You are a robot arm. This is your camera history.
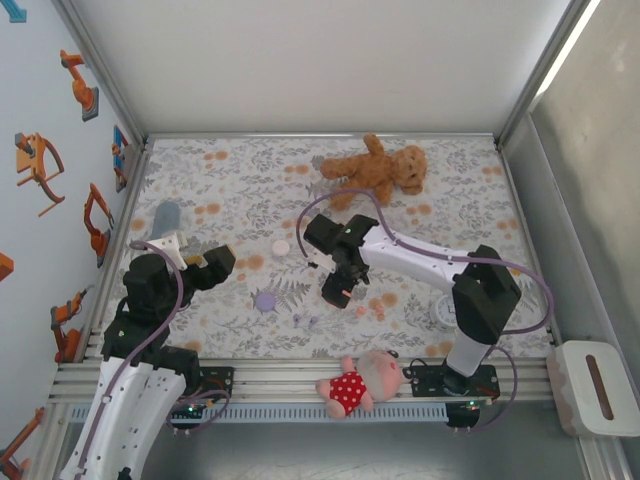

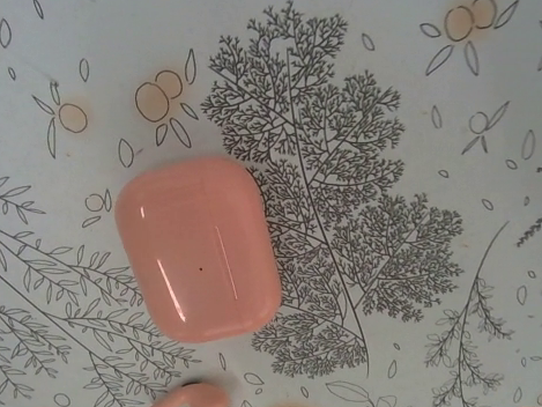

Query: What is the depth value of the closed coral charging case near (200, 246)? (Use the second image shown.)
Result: I'd estimate 0.137 m.
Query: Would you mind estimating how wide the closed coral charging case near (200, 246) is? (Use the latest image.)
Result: Somewhere near 0.043 m.
